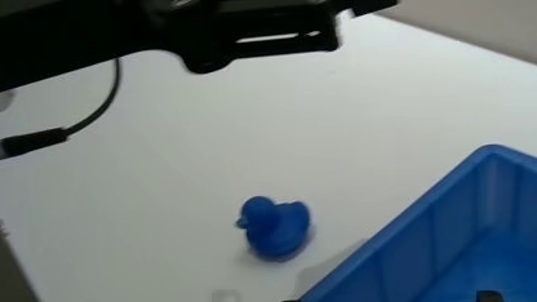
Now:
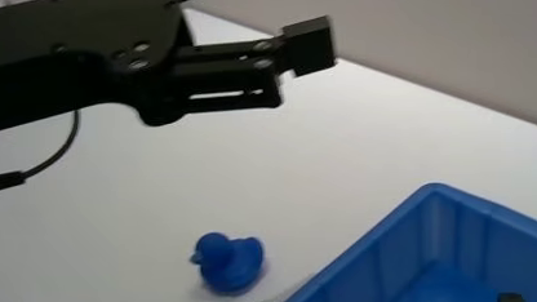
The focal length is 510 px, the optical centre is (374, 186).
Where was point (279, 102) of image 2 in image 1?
[336, 45]
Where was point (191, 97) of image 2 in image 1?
[239, 41]
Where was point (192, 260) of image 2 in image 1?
[238, 224]
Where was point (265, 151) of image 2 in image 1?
[309, 114]
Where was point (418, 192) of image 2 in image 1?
[474, 155]
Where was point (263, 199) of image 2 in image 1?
[309, 163]
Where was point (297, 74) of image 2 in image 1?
[356, 14]
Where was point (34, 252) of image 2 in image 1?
[84, 216]
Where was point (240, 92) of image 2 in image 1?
[294, 34]
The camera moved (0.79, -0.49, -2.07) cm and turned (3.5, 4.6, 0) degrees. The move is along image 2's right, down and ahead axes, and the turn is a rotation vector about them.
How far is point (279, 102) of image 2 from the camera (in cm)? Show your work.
Match in image 1: (336, 45)
Lens distortion: small
Corrected for the turn = (336, 45) rotated by (-3.5, -4.6, 0) degrees = (295, 77)
Parallax in y = 77 - 102 = -25 px
Pixels from centre = 77 - 186 = -109 px
Depth = (focal length * move down - pixels from centre * move ahead) / parallax = (510 * (-0.49) - (-109) * (-2.07)) / (-25) = (-249.9 - 225.63) / (-25) = -475.53 / (-25) = 19.0 cm
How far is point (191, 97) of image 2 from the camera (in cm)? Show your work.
Match in image 1: (239, 41)
Lens distortion: small
Corrected for the turn = (239, 41) rotated by (-3.5, -4.6, 0) degrees = (197, 71)
Parallax in y = 71 - 97 = -26 px
Pixels from centre = 71 - 186 = -115 px
Depth = (focal length * move down - pixels from centre * move ahead) / parallax = (510 * (-0.49) - (-115) * (-2.07)) / (-26) = (-249.9 - 238.05) / (-26) = -487.95 / (-26) = 18.8 cm
